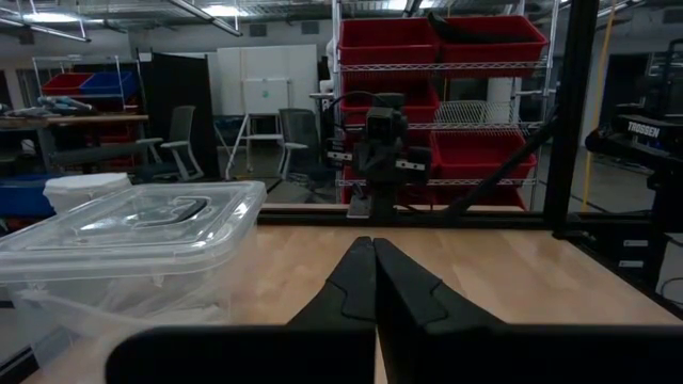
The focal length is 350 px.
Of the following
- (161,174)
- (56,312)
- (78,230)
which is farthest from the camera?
(161,174)

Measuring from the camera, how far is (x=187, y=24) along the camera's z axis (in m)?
5.33

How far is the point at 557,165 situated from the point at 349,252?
748mm

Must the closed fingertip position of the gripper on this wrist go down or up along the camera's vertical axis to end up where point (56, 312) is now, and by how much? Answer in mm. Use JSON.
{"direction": "down", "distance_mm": 78}

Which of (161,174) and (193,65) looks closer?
(161,174)

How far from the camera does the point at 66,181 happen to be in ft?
7.37

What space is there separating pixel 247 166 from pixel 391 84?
3.70 m

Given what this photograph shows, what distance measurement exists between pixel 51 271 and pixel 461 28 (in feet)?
7.07

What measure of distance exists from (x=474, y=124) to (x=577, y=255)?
169.3 centimetres

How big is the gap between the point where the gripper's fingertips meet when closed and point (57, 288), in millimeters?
296

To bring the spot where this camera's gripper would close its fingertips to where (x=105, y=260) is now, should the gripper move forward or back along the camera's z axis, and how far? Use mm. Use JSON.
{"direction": "forward", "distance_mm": 149}

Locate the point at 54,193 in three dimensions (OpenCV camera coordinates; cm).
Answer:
(-181.8, -1.0, 214.9)

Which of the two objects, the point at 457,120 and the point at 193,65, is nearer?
the point at 457,120

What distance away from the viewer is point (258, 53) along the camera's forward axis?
5063mm

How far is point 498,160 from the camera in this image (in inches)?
85.46

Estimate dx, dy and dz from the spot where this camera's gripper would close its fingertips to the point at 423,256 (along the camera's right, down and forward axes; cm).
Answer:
(13.1, 9.0, 50.6)

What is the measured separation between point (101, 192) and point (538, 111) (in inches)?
118.44

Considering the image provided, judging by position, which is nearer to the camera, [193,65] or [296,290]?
[296,290]

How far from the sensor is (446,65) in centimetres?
193.7

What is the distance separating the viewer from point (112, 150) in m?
3.36

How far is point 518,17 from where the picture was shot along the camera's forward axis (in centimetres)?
202.0

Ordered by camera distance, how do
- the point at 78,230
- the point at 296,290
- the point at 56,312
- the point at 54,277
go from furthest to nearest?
the point at 296,290 → the point at 78,230 → the point at 56,312 → the point at 54,277

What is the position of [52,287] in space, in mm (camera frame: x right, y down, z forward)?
(-232, 74, 272)

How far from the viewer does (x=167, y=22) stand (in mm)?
5311

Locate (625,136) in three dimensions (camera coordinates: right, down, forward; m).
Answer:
(0.606, -0.127, 0.733)

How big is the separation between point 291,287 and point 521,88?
2459 millimetres

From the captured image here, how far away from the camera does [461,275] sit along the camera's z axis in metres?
0.54
